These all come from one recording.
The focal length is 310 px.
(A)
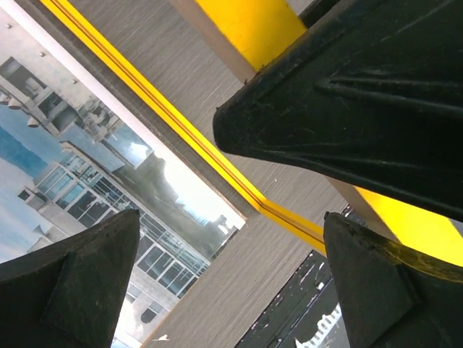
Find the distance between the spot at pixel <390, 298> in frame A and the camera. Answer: 8.4 centimeters
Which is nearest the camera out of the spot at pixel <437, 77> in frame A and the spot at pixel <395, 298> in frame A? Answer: the spot at pixel <437, 77> in frame A
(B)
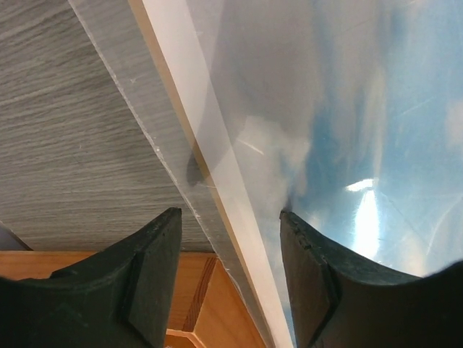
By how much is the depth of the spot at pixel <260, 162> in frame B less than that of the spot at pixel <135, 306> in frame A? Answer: 27.0 centimeters
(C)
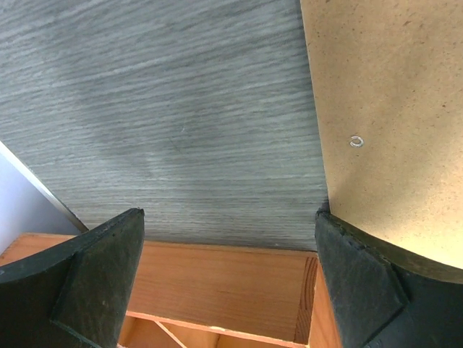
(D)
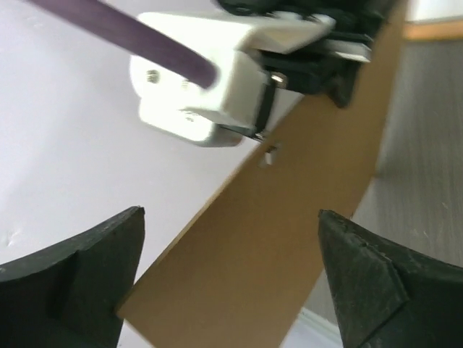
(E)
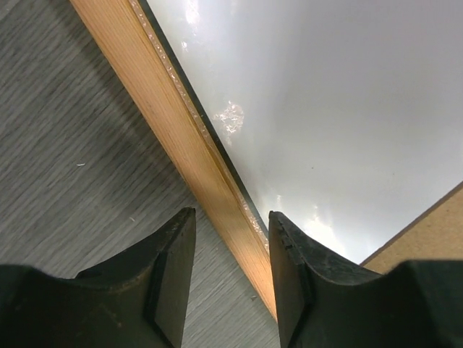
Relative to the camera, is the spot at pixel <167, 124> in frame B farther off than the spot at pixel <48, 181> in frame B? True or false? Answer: false
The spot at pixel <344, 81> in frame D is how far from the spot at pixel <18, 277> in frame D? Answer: 20.6 centimeters
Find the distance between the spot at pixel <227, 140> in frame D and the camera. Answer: 12.2 centimeters
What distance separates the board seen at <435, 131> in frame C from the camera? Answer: 10.0 centimeters
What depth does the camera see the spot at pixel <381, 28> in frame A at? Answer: 6.1 centimeters
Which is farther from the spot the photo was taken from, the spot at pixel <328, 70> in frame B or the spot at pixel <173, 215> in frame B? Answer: the spot at pixel <173, 215> in frame B
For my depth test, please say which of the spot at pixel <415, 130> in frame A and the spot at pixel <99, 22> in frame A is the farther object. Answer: the spot at pixel <99, 22> in frame A
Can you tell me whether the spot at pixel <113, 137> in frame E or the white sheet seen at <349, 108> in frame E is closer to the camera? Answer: the spot at pixel <113, 137> in frame E
